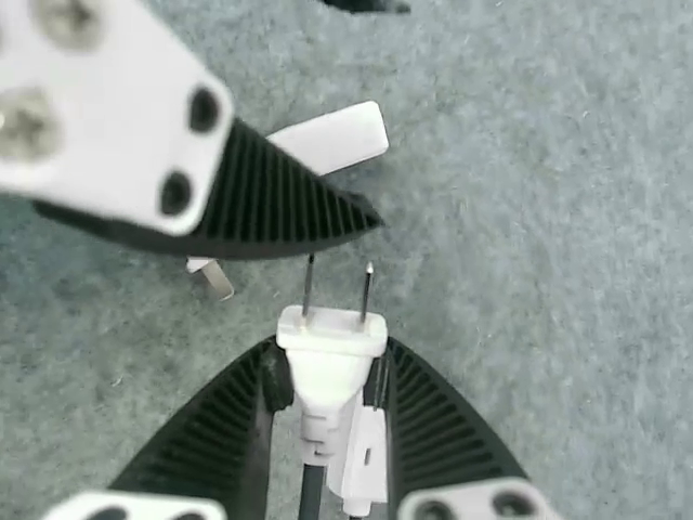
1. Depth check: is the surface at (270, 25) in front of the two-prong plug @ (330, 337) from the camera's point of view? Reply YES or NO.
NO
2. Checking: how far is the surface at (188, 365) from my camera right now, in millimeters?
202 millimeters
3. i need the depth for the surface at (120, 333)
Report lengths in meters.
0.194 meters
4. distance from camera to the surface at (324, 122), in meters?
0.186 meters
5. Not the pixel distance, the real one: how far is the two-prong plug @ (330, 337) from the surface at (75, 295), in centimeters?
12.1 centimeters
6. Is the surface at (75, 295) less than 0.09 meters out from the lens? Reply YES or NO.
NO
